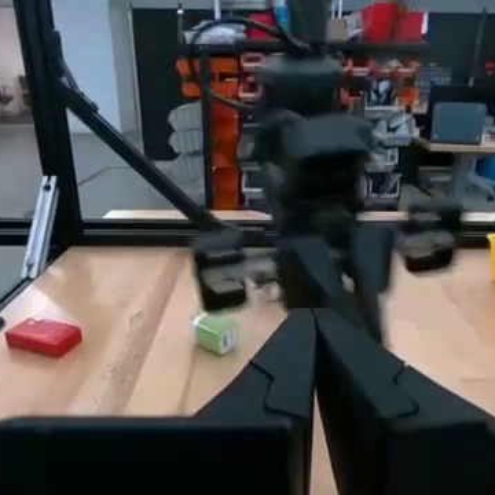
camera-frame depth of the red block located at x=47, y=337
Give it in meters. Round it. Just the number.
0.42
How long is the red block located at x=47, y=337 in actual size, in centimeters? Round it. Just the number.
7
